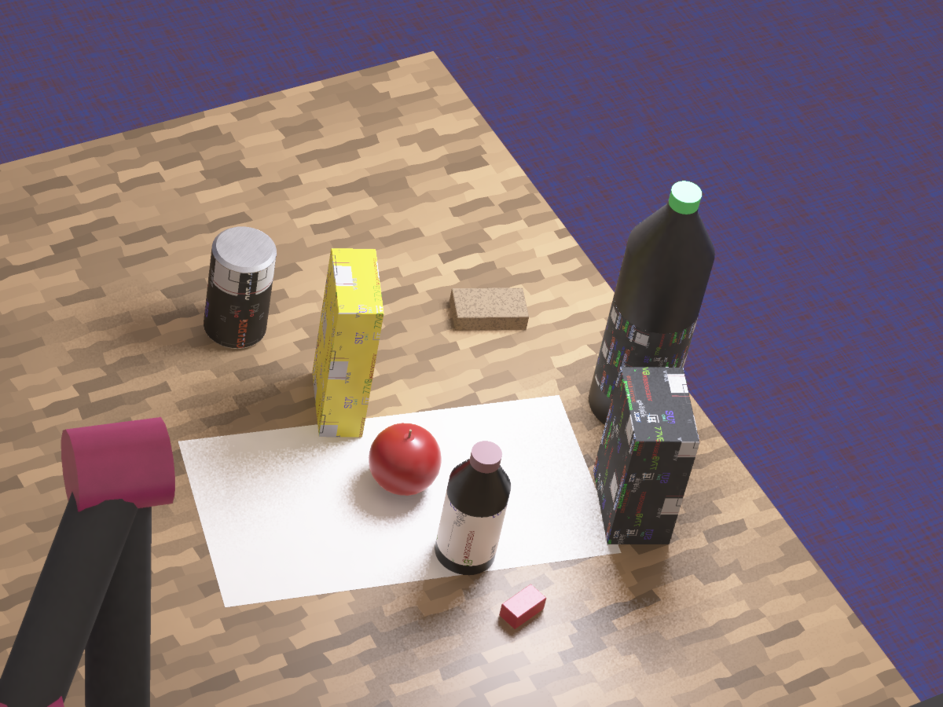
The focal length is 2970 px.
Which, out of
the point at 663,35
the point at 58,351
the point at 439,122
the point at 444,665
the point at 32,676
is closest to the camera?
the point at 32,676

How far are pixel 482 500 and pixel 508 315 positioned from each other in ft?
1.152

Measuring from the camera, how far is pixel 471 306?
3158 mm

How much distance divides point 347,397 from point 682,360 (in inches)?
13.60

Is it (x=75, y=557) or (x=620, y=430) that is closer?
(x=75, y=557)

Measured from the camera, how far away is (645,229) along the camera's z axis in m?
2.933

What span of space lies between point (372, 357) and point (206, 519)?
9.06 inches

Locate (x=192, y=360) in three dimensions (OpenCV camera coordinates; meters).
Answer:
(-0.289, 0.007, 3.078)

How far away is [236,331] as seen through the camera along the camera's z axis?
3073 mm

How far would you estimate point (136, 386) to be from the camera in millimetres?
3043

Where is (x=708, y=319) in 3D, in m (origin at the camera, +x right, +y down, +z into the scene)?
(0.356, -0.051, 4.462)

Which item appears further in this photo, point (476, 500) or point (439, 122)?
point (439, 122)

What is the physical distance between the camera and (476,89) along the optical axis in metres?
4.737

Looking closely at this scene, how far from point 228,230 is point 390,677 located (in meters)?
0.510

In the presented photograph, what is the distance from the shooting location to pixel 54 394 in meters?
3.020

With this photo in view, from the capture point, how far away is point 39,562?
2872 millimetres

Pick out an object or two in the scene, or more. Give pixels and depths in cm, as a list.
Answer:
- bottle [655,294]: 294.4 cm

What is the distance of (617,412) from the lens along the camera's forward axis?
2.949 meters
